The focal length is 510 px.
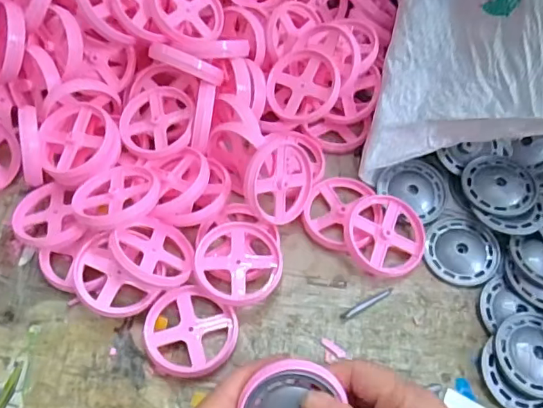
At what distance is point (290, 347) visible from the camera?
0.368 meters

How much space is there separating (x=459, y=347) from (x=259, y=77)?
266 mm

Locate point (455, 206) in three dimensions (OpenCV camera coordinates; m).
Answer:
(0.153, 0.002, 0.425)

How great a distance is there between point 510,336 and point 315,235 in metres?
0.158

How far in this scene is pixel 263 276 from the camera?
378 millimetres

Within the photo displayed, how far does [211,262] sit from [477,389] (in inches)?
8.16

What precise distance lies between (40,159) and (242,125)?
0.526ft

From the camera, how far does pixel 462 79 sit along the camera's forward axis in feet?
1.397

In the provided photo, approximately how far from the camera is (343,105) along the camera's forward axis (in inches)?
18.04

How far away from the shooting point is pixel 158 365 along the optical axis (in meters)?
0.353

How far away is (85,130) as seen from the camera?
1.364 feet

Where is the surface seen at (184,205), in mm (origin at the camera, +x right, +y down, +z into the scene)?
(-67, 1, 392)

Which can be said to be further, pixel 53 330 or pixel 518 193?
pixel 518 193

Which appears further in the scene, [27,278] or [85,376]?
[27,278]

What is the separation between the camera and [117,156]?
1.358 ft

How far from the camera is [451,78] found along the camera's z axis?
0.429 m

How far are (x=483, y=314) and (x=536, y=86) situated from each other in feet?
0.597

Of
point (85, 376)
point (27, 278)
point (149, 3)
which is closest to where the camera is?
point (85, 376)

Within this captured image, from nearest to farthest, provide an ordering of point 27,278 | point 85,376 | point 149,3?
point 85,376, point 27,278, point 149,3

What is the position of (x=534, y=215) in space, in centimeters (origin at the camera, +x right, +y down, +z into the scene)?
(20.6, 0.9, 40.3)

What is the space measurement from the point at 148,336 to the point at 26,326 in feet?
0.308

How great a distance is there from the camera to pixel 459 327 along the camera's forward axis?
37.8 centimetres
